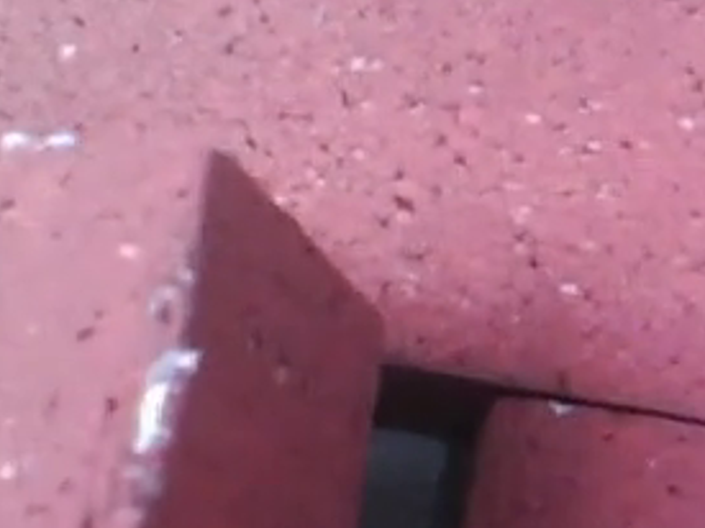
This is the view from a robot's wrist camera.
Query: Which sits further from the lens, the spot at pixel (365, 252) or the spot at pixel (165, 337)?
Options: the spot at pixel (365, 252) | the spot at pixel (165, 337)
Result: the spot at pixel (365, 252)
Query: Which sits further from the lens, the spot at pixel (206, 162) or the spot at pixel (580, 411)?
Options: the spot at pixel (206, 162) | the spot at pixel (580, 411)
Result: the spot at pixel (580, 411)
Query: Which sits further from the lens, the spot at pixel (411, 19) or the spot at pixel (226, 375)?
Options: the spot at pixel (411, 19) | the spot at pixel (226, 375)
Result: the spot at pixel (411, 19)
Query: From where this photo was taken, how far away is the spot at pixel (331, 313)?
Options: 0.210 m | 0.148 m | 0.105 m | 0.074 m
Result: 0.148 m
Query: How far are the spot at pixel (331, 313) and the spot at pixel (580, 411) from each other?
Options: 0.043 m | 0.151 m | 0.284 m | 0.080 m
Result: 0.043 m
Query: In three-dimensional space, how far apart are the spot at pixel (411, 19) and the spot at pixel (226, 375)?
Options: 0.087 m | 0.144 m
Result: 0.087 m
